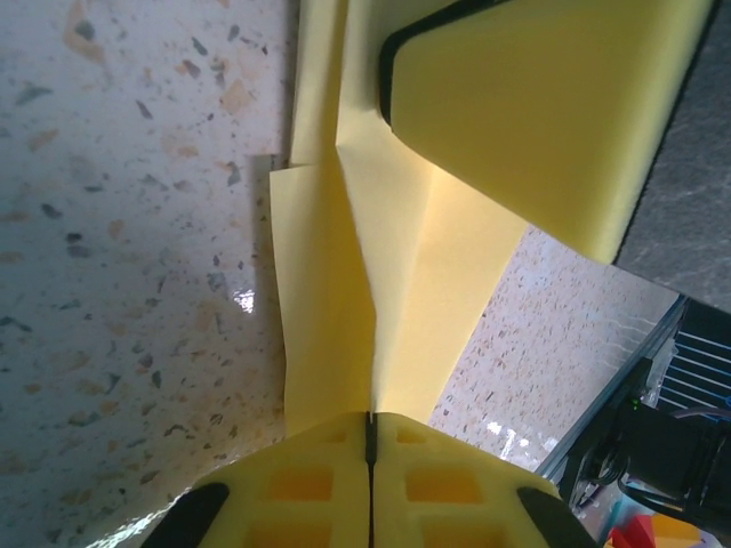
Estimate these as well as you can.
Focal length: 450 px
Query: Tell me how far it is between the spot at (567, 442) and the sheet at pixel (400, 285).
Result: roughly 28.0 cm
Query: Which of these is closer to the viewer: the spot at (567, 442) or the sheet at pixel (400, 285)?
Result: the sheet at pixel (400, 285)
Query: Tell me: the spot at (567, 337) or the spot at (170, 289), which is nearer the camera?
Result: the spot at (170, 289)
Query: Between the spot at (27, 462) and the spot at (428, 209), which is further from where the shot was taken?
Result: the spot at (428, 209)
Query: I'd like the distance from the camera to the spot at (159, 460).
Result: roughly 7.6 cm
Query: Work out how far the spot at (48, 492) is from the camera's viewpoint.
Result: roughly 6.4 cm
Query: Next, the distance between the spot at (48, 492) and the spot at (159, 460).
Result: roughly 1.6 cm
